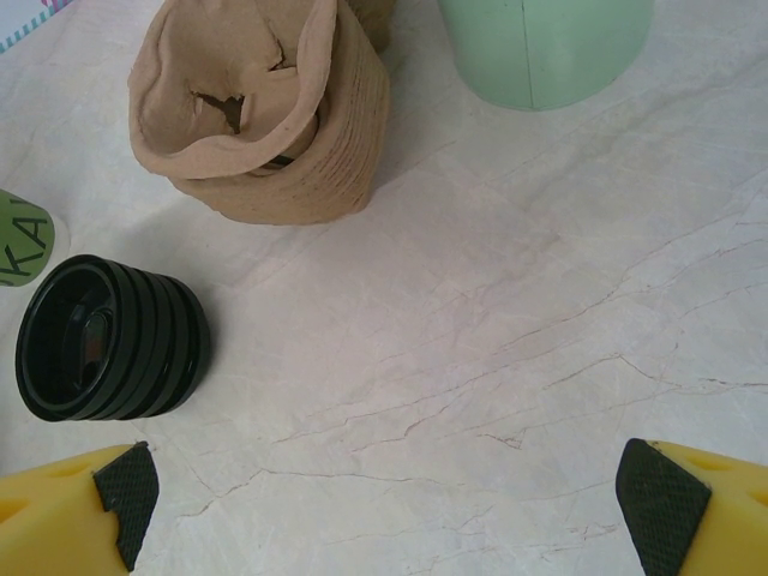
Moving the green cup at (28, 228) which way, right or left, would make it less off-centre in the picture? right
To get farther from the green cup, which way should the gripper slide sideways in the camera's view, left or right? right
